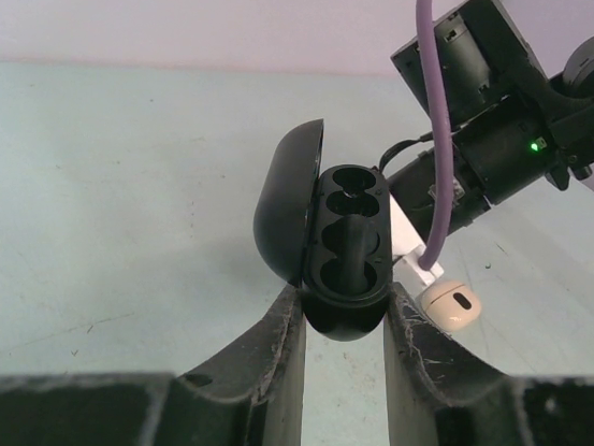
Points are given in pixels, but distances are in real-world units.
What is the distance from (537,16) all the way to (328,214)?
2.785 ft

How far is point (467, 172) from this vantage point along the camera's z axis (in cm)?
27.9

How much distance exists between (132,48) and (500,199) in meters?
0.533

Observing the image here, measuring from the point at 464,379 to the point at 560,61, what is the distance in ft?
2.836

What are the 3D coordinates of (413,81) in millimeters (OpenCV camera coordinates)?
(71, -86, 277)

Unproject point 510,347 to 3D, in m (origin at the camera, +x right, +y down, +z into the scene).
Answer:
(0.191, 0.112, 0.388)

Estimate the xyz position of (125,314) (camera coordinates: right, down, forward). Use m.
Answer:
(-0.118, 0.064, 0.337)

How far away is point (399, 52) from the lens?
0.893 ft

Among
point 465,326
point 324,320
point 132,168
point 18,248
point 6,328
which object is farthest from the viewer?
point 132,168

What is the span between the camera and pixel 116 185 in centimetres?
44.3

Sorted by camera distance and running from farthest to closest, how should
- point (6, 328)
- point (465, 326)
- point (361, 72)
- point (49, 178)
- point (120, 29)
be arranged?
point (361, 72) > point (120, 29) > point (49, 178) > point (465, 326) > point (6, 328)

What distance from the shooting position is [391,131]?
68.0 centimetres

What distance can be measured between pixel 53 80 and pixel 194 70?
0.597 feet

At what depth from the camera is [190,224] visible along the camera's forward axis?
1.390 feet

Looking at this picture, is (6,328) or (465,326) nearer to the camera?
(6,328)

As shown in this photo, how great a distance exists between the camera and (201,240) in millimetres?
411

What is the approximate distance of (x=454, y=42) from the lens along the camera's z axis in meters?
0.252

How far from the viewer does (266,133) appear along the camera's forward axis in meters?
0.583

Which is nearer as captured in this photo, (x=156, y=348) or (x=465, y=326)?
(x=156, y=348)

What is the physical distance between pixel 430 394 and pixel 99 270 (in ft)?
1.128

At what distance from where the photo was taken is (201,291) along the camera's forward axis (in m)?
0.367

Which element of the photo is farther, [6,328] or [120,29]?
[120,29]

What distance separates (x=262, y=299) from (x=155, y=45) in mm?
433
